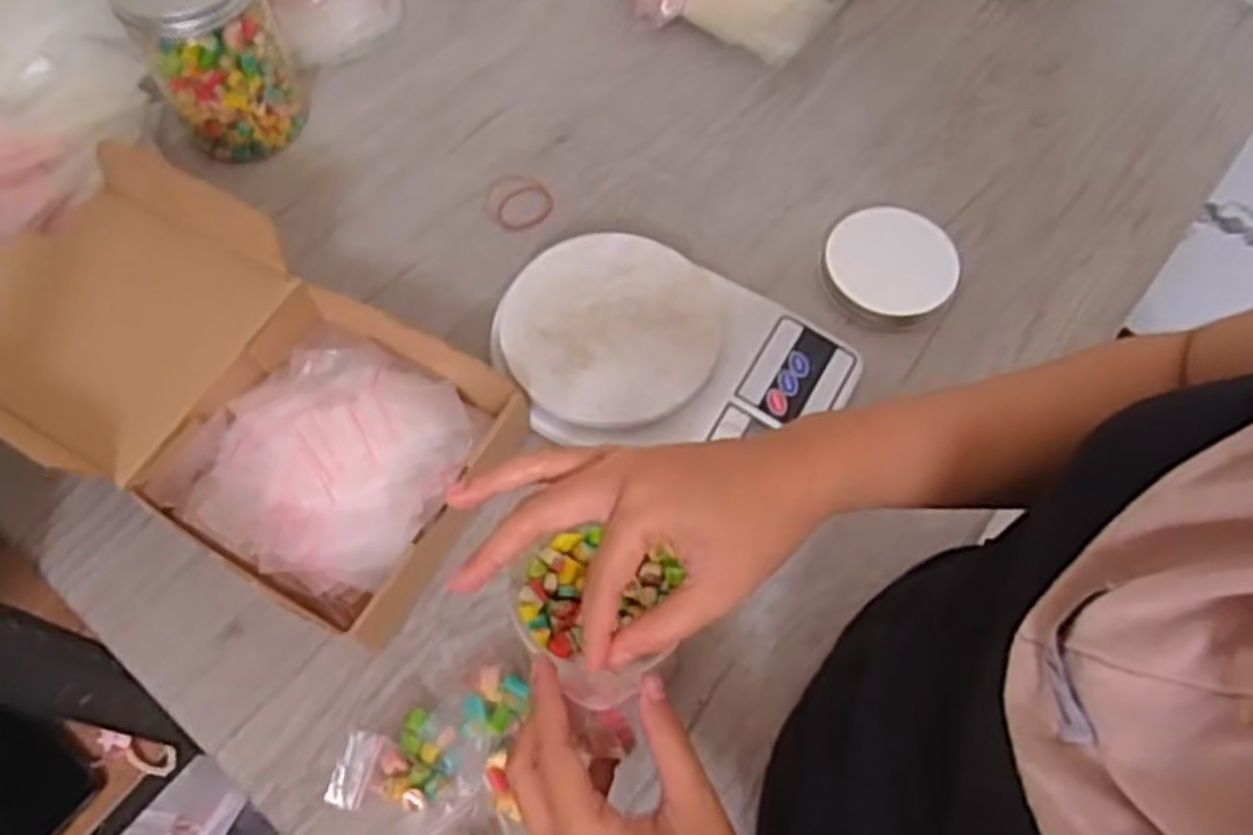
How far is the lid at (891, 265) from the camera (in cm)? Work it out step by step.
Endpoints: (822, 265), (961, 265)
Physical size ~ 9.4 cm
Size in the image = 961 - 822 = 139 px
Focal length ~ 920 px
Depth = focal length * physical size / size in the image = 920 * 9.4 / 139 = 62.2 cm
